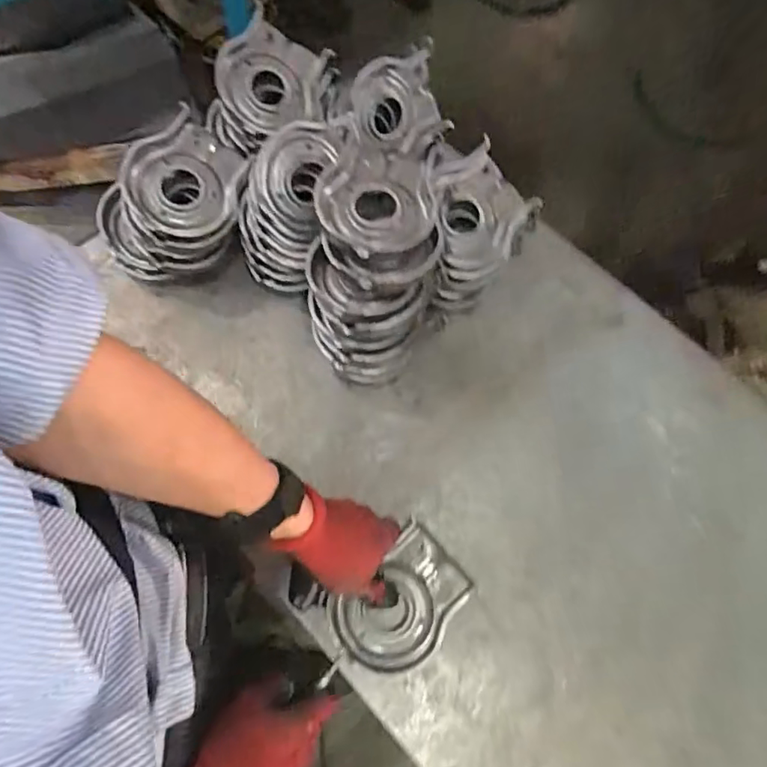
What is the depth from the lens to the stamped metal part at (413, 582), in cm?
48.3
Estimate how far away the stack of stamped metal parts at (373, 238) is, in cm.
54.7
